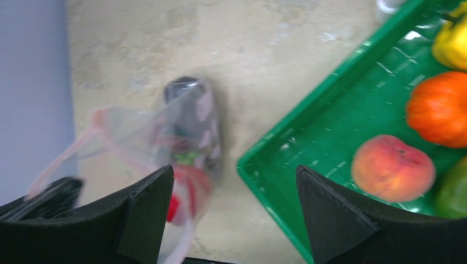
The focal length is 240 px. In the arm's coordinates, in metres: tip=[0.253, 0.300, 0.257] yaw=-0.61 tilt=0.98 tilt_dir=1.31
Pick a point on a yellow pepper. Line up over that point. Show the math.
Yellow pepper: at (450, 45)
Where the gripper would land: (307, 163)
Error right in the picture ≈ 0.160 m
Error up in the picture ≈ 0.126 m
Picture right, in the arm's axes = (cos(yaw), sin(yaw)) = (cos(-0.61), sin(-0.61)) = (0.820, -0.573)
Picture up, in the arm's axes = (-sin(yaw), cos(yaw)) = (0.573, 0.820)
Move = error right * picture right + error up * picture up = 0.160 * (0.820, -0.573) + 0.126 * (0.573, 0.820) = (0.203, 0.012) m
Target = tip + move = (0.253, 0.300) + (0.203, 0.012) = (0.456, 0.312) m
Length of the move = sqrt(0.203^2 + 0.012^2) = 0.203 m
Lined up before moving (within 0.02 m)? 0.203 >= 0.02, so no
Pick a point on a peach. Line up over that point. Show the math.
Peach: at (393, 168)
Where the gripper would land: (307, 163)
Error right in the picture ≈ 0.103 m
Error up in the picture ≈ -0.001 m
Picture right, in the arm's axes = (cos(yaw), sin(yaw)) = (cos(-0.61), sin(-0.61)) = (0.820, -0.573)
Picture up, in the arm's axes = (-sin(yaw), cos(yaw)) = (0.573, 0.820)
Move = error right * picture right + error up * picture up = 0.103 * (0.820, -0.573) + (-0.001) * (0.573, 0.820) = (0.084, -0.060) m
Target = tip + move = (0.253, 0.300) + (0.084, -0.060) = (0.337, 0.240) m
Length of the move = sqrt(0.084^2 + (-0.060)^2) = 0.103 m
Lined up before moving (within 0.02 m)? 0.103 >= 0.02, so no
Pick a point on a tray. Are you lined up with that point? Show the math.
Tray: at (351, 111)
Where the gripper would land: (307, 163)
Error right in the picture ≈ 0.063 m
Error up in the picture ≈ 0.074 m
Picture right, in the arm's axes = (cos(yaw), sin(yaw)) = (cos(-0.61), sin(-0.61)) = (0.820, -0.573)
Picture up, in the arm's axes = (-sin(yaw), cos(yaw)) = (0.573, 0.820)
Move = error right * picture right + error up * picture up = 0.063 * (0.820, -0.573) + 0.074 * (0.573, 0.820) = (0.094, 0.025) m
Target = tip + move = (0.253, 0.300) + (0.094, 0.025) = (0.347, 0.325) m
Length of the move = sqrt(0.094^2 + 0.025^2) = 0.097 m
Lined up (within 0.02 m)? 0.097 >= 0.02, so no
